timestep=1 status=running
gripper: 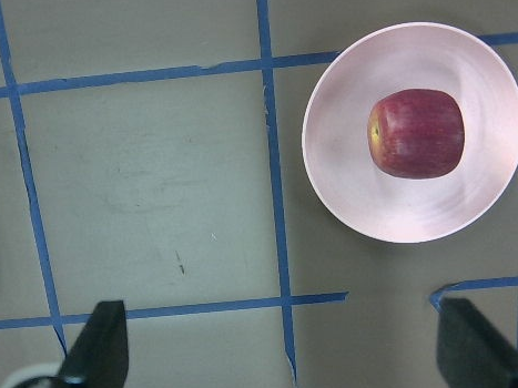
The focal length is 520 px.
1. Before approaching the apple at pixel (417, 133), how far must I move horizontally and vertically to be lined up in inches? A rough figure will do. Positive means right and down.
5, -1
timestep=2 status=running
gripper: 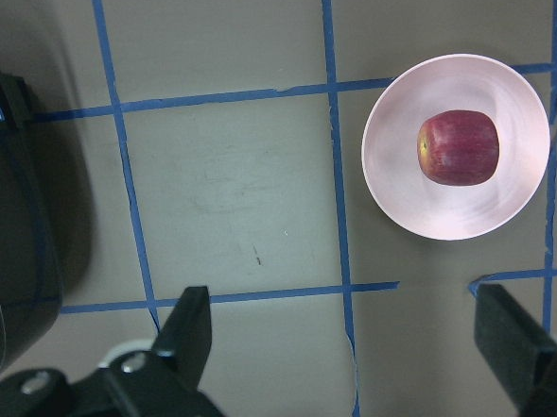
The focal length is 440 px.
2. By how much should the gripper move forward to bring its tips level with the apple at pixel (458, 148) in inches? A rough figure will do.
10
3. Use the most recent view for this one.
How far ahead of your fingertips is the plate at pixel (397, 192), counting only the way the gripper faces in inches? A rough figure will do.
13
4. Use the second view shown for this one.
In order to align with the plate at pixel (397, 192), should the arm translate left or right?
right
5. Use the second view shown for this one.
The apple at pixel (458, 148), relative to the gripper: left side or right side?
right
